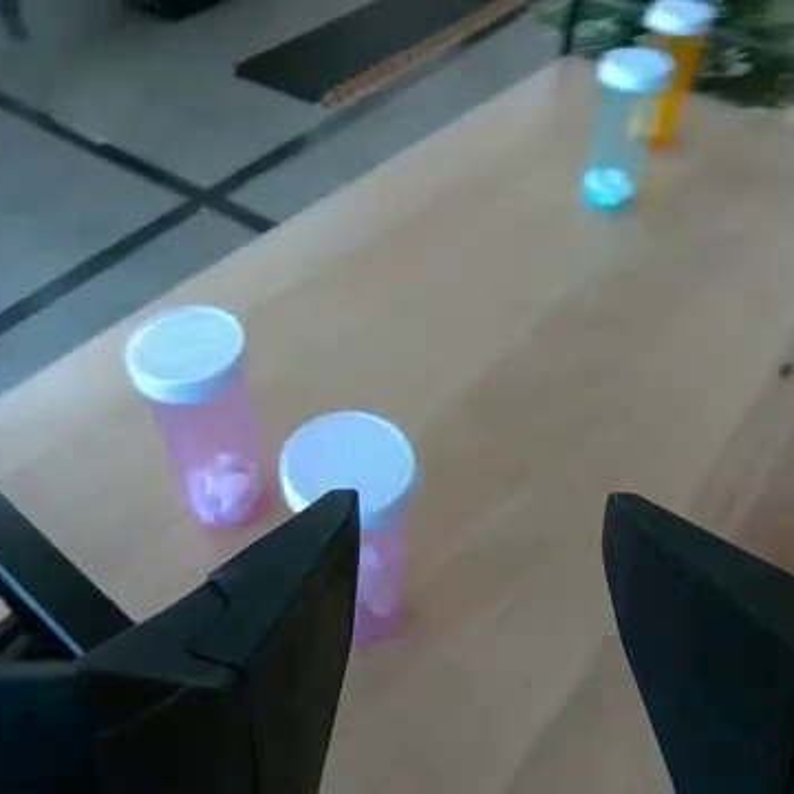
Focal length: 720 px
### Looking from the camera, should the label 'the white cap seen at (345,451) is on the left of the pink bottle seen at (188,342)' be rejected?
Yes

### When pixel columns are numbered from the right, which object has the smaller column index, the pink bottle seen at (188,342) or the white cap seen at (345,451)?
The white cap

